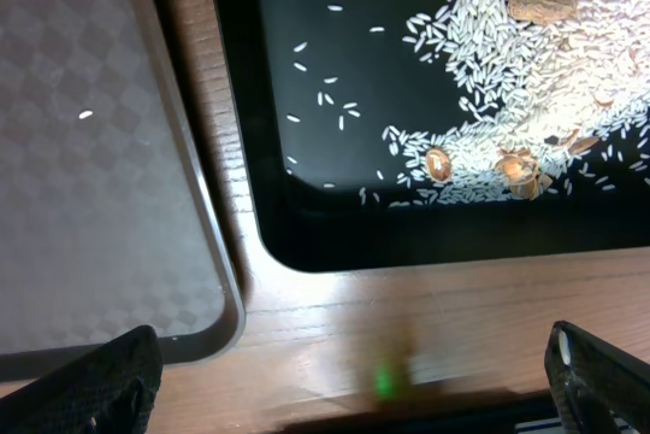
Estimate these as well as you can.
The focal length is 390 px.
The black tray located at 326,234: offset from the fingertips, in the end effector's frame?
0.4 in left, 1.1 in down and 4.6 in forward.
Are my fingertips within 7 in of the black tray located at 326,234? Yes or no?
Yes.
